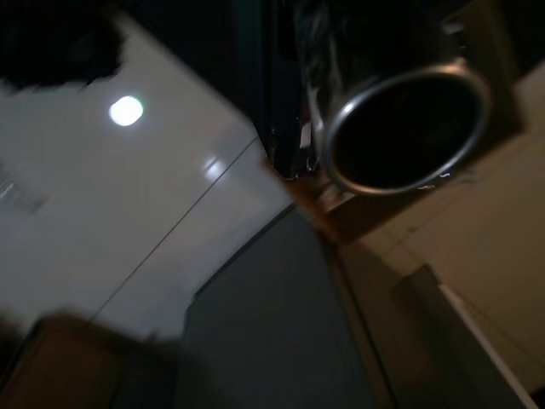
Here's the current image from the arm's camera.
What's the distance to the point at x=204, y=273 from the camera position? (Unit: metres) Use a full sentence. The point at x=204, y=273 lies at roughly 1.024 m from the camera.
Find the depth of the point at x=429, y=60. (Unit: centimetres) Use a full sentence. Seen from the camera, the point at x=429, y=60 lies at a depth of 6.4 cm.
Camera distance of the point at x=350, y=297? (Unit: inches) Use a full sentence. The point at x=350, y=297 lies at roughly 25.2 in from the camera.
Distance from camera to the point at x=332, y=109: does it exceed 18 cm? No.
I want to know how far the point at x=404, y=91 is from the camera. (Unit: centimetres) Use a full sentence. The distance between the lens and the point at x=404, y=91 is 7.9 cm.
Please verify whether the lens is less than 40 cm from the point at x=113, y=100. No.
